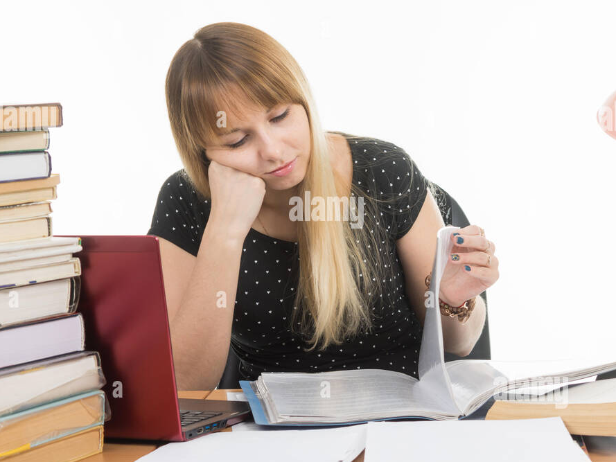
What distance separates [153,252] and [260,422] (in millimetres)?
270

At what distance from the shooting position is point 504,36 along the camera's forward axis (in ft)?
11.4

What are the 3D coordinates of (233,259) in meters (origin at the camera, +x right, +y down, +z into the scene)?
(-0.14, 0.05, 1.45)

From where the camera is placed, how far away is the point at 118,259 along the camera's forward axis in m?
0.93

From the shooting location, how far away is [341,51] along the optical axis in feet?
11.5

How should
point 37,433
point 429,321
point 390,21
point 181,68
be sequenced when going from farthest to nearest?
1. point 390,21
2. point 181,68
3. point 429,321
4. point 37,433

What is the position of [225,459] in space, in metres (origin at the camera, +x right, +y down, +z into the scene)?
(-0.09, 0.24, 0.84)

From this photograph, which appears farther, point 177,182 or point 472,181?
point 472,181

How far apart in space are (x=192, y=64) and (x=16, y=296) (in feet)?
2.48

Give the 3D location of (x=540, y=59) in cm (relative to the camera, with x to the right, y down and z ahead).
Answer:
(102, -75, 345)

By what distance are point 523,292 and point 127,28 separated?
217cm

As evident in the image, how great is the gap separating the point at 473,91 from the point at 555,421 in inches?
110

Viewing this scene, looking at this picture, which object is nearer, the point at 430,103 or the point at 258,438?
the point at 258,438

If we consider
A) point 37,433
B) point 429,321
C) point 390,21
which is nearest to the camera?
point 37,433

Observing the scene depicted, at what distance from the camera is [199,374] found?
146cm

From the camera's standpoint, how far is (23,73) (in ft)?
12.1

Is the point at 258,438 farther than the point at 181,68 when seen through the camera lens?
No

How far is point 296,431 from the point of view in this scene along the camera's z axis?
964mm

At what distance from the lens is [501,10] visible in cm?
345

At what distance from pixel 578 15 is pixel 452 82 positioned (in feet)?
1.98

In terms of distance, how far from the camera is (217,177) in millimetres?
1501

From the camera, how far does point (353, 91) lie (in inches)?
138

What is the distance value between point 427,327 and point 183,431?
481 millimetres
